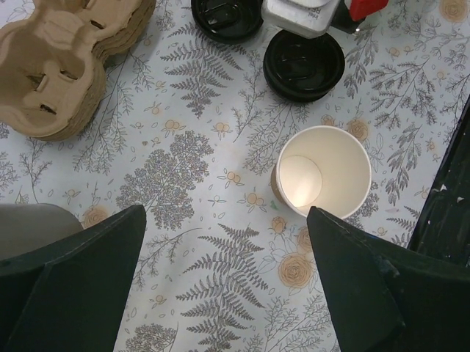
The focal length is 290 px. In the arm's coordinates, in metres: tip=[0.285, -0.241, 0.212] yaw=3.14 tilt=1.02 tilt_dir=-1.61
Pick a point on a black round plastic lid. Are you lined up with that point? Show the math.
Black round plastic lid: at (302, 69)
Where the gripper would land if it went straight down: (218, 216)
Offset right in the image ≈ 0.097 m
Offset up in the image ≈ 0.171 m
Image right, in the arm's axes = (cos(yaw), sin(yaw)) = (cos(3.14), sin(3.14)) = (-1.000, 0.002)
Image up, in the arm's axes = (-sin(yaw), cos(yaw)) = (-0.002, -1.000)
Move = offset right × image right + offset up × image up = 0.097 × (-1.000, 0.002) + 0.171 × (-0.002, -1.000) = (-0.097, -0.171) m
New position = tip + move = (0.285, -0.241) + (-0.097, -0.171) = (0.188, -0.412) m
Length of the move = √((-0.097)² + (-0.171)²) = 0.197 m
Lined up (within 0.02 m)? 0.197 ≥ 0.02, so no
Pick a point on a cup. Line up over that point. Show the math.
Cup: at (322, 170)
Where the gripper would land if it went straight down: (218, 216)
Offset right in the image ≈ 0.121 m
Offset up in the image ≈ 0.054 m
Image right, in the arm's axes = (cos(yaw), sin(yaw)) = (cos(3.14), sin(3.14)) = (-1.000, 0.002)
Image up, in the arm's axes = (-sin(yaw), cos(yaw)) = (-0.002, -1.000)
Move = offset right × image right + offset up × image up = 0.121 × (-1.000, 0.002) + 0.054 × (-0.002, -1.000) = (-0.121, -0.054) m
New position = tip + move = (0.285, -0.241) + (-0.121, -0.054) = (0.164, -0.295) m
Length of the move = √((-0.121)² + (-0.054)²) = 0.133 m
Lined up before moving (within 0.02 m)? 0.133 ≥ 0.02, so no
